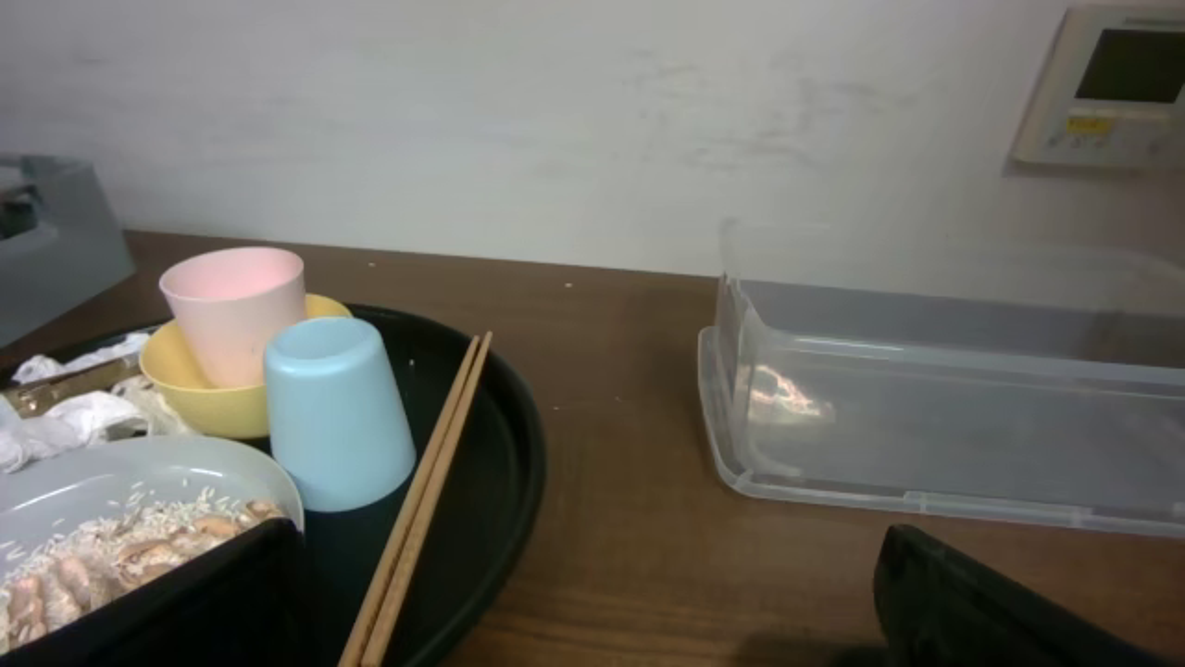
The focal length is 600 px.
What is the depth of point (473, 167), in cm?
58.7
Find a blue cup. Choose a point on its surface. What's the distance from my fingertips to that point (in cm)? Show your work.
Where the fingertips would meet: pixel (585, 552), depth ≈ 9.5 cm
Blue cup: pixel (343, 447), depth ≈ 30.1 cm
Forward = object depth - fingertip depth = 30.1 - 9.5 = 20.6 cm
Right of the fingertips ≈ -12.2 cm
Down from the fingertips ≈ 2.3 cm
Distance = sqrt(forward^2 + right^2 + down^2) = sqrt(20.6^2 + (-12.2)^2 + 2.3^2) = 24.1 cm
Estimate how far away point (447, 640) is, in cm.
23.8
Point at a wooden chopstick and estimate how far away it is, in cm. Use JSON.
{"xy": [404, 566], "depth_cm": 27.9}
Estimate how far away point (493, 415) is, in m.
0.393
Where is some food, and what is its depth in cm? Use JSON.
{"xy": [100, 562], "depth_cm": 27.0}
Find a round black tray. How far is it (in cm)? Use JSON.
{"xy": [491, 493], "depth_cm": 33.6}
